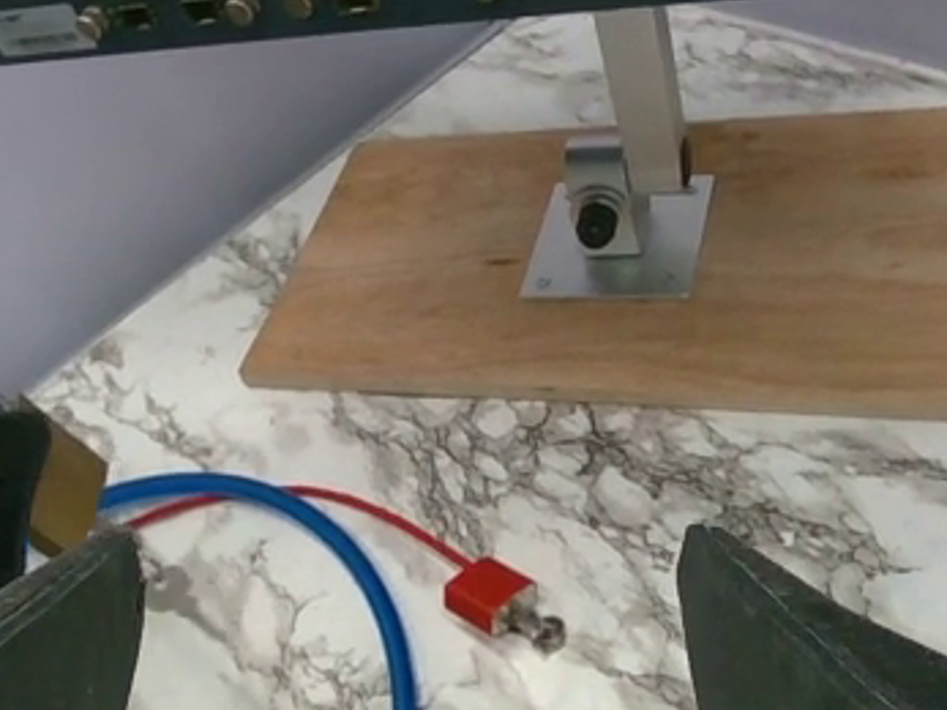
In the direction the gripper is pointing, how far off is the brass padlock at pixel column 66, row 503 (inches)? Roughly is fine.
Around 6 in.
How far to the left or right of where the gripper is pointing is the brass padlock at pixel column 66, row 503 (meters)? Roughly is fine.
Left 0.13 m.
